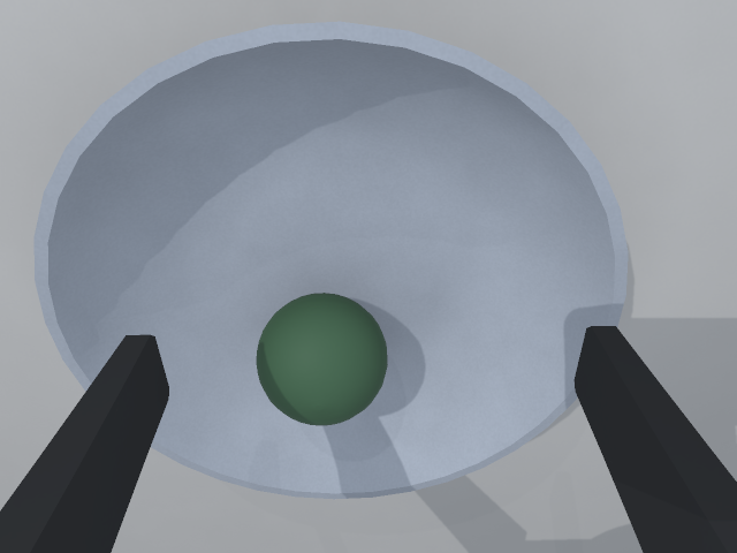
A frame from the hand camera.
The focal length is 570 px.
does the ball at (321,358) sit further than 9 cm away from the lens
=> Yep.
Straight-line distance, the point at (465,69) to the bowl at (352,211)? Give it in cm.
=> 5.6 cm.
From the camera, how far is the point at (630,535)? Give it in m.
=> 0.256 m.
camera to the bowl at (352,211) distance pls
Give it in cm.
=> 15.5 cm.
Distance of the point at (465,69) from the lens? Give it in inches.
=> 4.2 in.
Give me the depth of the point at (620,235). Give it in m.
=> 0.129 m.
